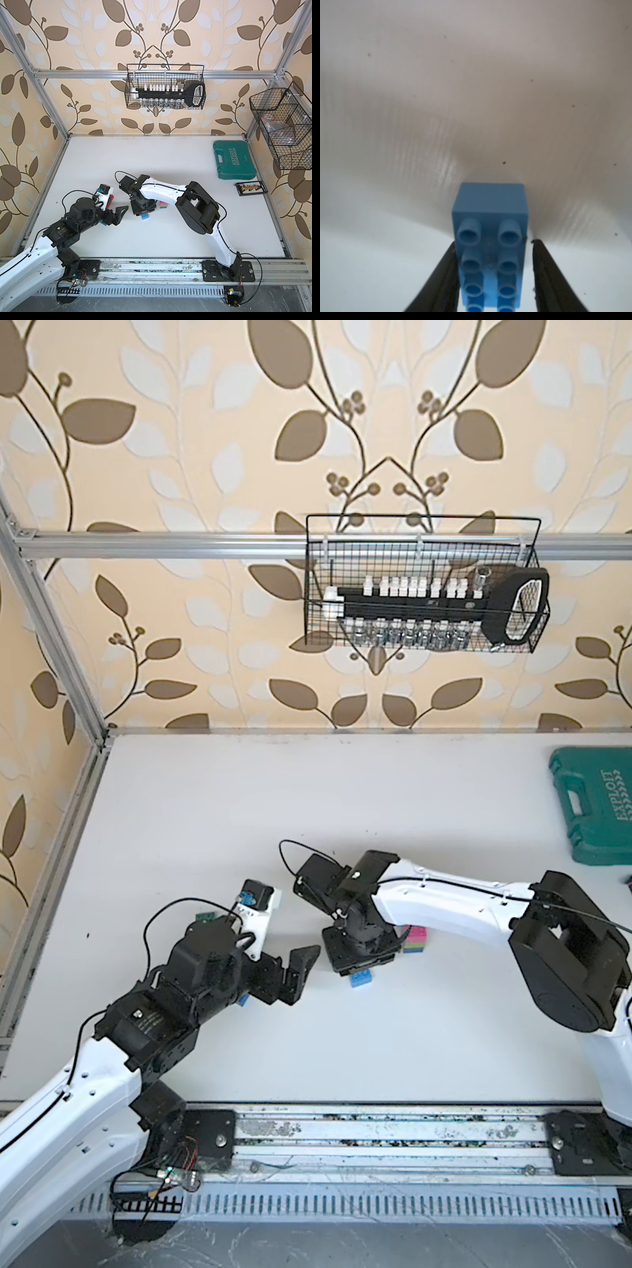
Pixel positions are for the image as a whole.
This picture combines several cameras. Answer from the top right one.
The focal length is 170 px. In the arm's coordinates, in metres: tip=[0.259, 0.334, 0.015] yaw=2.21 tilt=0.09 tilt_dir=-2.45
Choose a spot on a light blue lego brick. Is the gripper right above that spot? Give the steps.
Light blue lego brick: pixel (490, 216)
Going straight down, the gripper lands at: (492, 253)
Offset right in the picture ≈ -0.001 m
Offset up in the picture ≈ 0.033 m
Picture right, in the arm's axes = (cos(yaw), sin(yaw)) = (cos(2.21), sin(2.21)) = (-0.597, 0.803)
Picture up, in the arm's axes = (-sin(yaw), cos(yaw)) = (-0.803, -0.597)
Move = offset right × picture right + offset up × picture up = -0.001 × (-0.597, 0.803) + 0.033 × (-0.803, -0.597) = (-0.026, -0.021) m
New position = tip + move = (0.259, 0.334) + (-0.026, -0.021) = (0.233, 0.313) m
Distance to move = √((-0.026)² + (-0.021)²) = 0.033 m
Lined up (within 0.02 m)? 0.033 ≥ 0.02, so no
